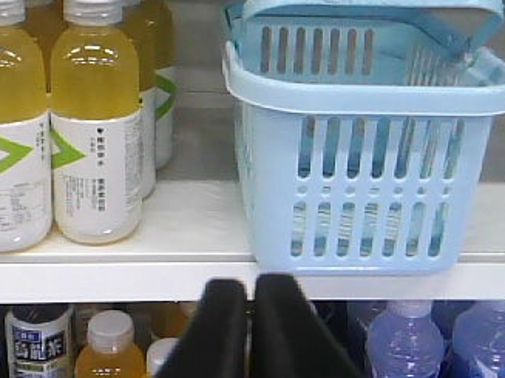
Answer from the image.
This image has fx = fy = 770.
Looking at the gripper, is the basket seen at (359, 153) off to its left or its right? right
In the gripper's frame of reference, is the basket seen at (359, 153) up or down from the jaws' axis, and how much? 126 mm down
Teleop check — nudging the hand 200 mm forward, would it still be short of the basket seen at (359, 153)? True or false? true
